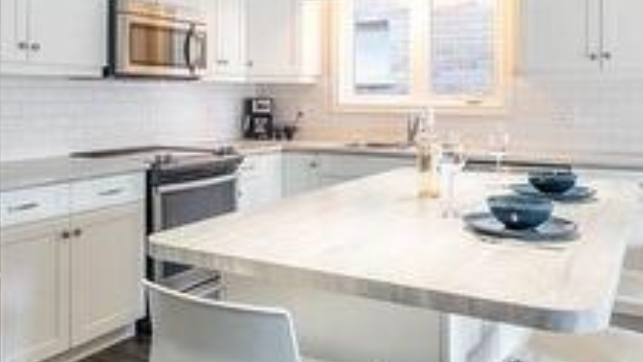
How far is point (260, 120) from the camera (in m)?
4.988
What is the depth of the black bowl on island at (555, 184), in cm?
207.8
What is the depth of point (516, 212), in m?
1.551
